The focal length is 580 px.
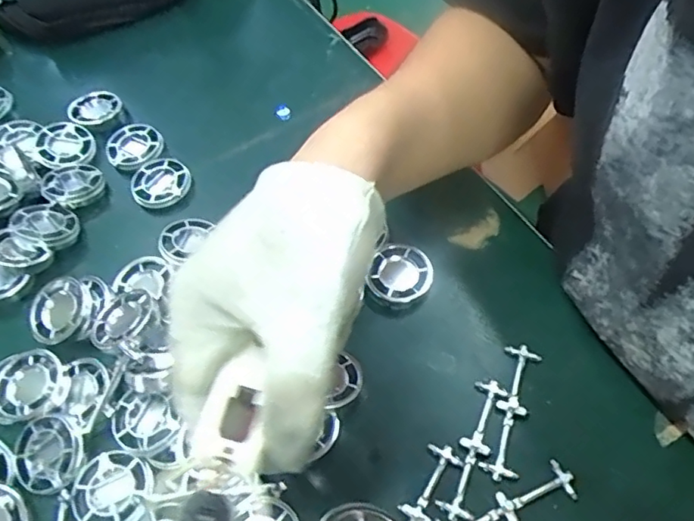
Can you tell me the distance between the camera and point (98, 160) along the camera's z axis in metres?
0.420

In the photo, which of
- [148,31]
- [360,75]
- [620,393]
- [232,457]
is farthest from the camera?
[148,31]

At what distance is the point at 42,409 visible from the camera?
0.305 metres

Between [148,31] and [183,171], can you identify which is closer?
[183,171]

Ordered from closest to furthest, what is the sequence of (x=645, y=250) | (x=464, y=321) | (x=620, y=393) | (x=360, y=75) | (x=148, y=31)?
1. (x=645, y=250)
2. (x=620, y=393)
3. (x=464, y=321)
4. (x=360, y=75)
5. (x=148, y=31)

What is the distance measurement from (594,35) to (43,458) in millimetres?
340

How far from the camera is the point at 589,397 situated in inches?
11.67

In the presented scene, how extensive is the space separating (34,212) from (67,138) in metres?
0.070

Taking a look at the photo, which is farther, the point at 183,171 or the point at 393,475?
the point at 183,171

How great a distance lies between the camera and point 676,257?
0.764 ft

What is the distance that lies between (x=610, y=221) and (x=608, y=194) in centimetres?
1.3

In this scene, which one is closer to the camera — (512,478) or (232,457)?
(232,457)

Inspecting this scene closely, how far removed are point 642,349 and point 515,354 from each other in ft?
0.212

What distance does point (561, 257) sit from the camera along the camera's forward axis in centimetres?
33.3

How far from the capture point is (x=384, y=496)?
11.02 inches

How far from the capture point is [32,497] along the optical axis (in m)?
0.292

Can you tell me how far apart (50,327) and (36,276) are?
0.048 m

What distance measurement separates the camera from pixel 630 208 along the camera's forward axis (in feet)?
0.803

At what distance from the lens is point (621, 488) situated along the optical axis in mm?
275

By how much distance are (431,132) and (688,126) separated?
0.388 feet

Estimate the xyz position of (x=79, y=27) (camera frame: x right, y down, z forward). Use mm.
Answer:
(-236, -205, 511)

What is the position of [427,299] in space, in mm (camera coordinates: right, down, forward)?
(47, 23, 337)

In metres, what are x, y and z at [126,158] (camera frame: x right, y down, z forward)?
(-0.155, -0.072, 0.408)
